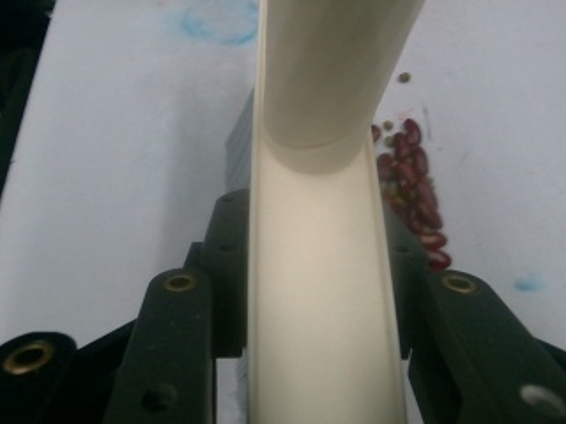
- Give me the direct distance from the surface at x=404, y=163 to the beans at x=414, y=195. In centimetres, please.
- I'd say 1.7 cm.
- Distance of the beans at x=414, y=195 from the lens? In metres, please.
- That's 0.174 m.
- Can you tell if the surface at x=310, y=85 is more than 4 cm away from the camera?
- Yes.
